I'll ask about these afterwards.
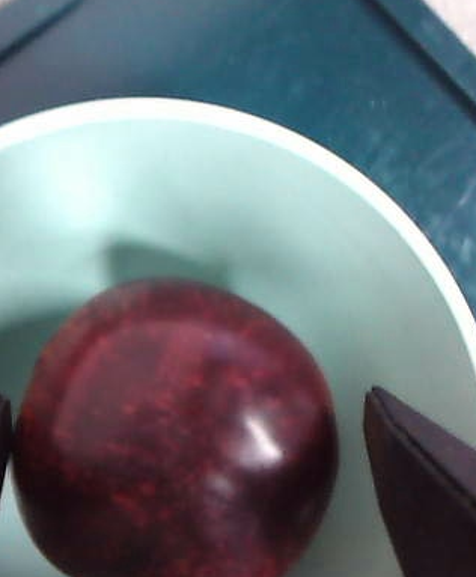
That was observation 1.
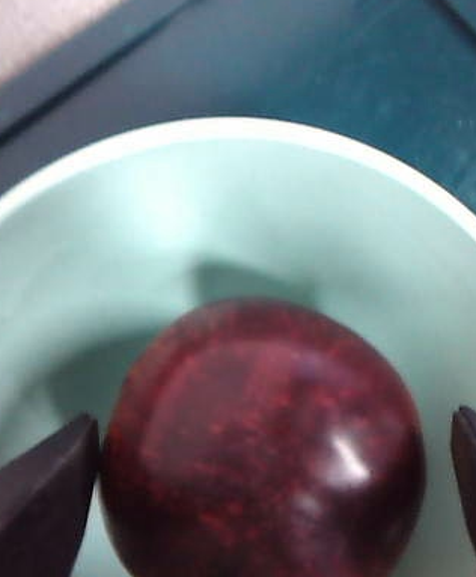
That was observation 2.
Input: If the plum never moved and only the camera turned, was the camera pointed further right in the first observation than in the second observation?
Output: yes
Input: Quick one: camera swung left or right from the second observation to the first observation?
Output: right
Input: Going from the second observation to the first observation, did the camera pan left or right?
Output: right
